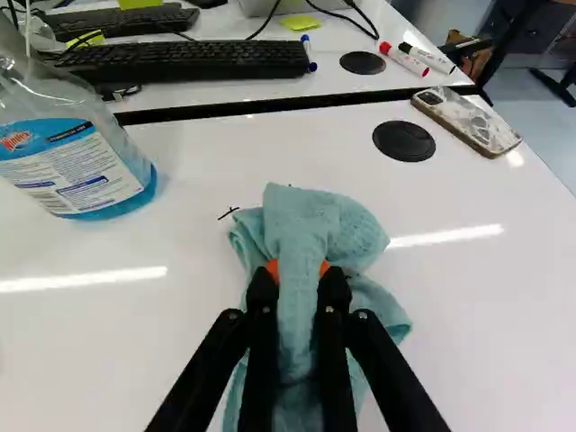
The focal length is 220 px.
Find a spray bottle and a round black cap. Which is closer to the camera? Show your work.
Spray bottle: pixel (77, 148), depth ≈ 17.2 cm
Round black cap: pixel (403, 140), depth ≈ 31.1 cm
Depths: 17.2 < 31.1
Answer: spray bottle
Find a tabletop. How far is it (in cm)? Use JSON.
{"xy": [188, 341], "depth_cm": 18.1}
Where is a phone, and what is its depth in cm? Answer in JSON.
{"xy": [467, 119], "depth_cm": 32.4}
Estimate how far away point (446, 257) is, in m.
0.23
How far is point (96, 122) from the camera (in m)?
0.17
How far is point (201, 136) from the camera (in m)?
0.31
